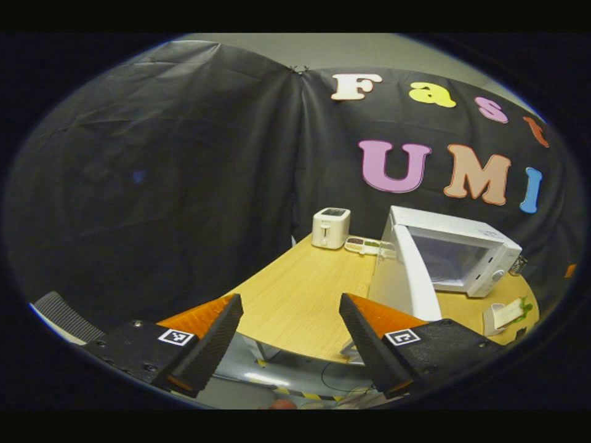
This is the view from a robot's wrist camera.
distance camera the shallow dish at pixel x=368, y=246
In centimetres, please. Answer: 80.7 centimetres
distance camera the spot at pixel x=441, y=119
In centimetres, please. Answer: 57.5 centimetres
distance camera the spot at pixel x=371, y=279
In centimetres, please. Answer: 57.2 centimetres
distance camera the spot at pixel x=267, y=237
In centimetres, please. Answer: 95.8 centimetres
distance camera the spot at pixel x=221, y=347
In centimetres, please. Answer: 8.3 centimetres
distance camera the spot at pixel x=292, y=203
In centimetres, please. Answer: 105.0 centimetres
